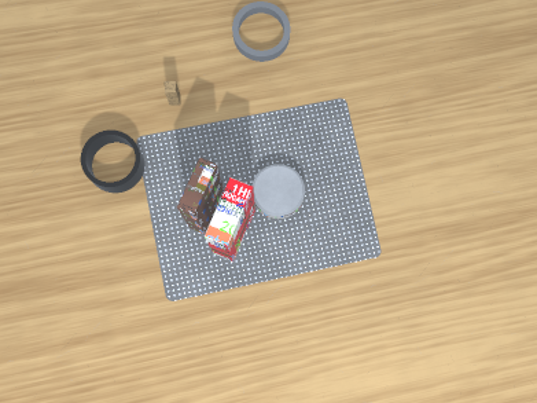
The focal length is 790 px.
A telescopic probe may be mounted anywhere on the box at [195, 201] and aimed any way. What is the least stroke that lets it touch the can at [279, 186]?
about 45 mm
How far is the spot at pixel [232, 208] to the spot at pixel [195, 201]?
about 53 mm
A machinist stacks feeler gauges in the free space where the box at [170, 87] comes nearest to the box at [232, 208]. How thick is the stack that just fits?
about 188 mm
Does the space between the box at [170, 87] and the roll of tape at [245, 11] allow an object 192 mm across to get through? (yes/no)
no
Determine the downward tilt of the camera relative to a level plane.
about 80°
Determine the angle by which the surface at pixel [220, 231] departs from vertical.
about 89°
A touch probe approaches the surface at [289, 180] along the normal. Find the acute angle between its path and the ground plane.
about 89°
